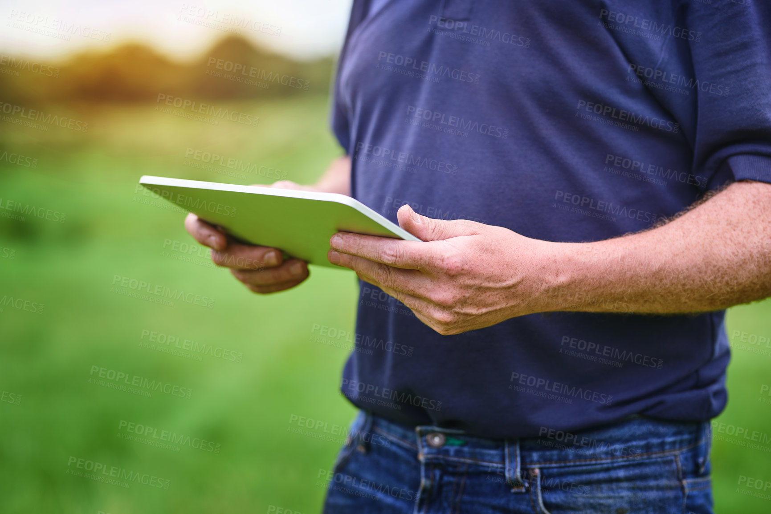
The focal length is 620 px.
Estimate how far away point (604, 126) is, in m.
0.546
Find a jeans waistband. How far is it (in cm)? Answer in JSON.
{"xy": [540, 447], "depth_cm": 55.7}
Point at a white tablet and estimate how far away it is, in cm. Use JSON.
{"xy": [276, 214], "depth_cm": 47.9}
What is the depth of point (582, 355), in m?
0.552
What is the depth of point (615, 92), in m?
0.540
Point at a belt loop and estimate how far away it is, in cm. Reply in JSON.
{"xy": [513, 466], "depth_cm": 55.6}
